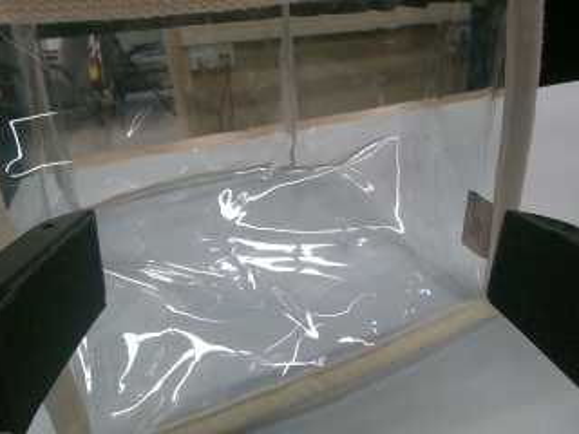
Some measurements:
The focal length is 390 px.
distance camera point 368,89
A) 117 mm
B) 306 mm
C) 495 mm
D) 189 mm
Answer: C
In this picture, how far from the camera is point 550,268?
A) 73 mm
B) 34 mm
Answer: A
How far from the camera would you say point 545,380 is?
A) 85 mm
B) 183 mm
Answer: B
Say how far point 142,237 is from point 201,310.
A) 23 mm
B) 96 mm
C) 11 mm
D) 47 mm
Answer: B
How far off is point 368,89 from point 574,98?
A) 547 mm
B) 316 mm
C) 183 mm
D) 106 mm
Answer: B
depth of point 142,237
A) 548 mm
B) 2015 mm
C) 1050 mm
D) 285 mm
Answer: D
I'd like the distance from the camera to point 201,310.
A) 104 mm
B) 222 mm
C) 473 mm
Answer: B
